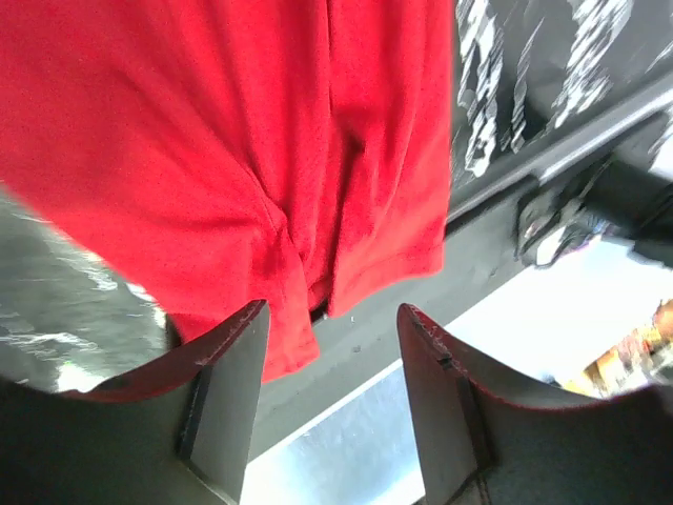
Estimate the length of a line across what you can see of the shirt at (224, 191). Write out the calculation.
Actual size: about 26.1 cm
Opposite edges: (8, 191), (449, 191)
Apparent size = 449 - 8 = 441 px
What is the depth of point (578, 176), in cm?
38.4
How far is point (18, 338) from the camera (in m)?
0.21
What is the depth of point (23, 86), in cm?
14.8
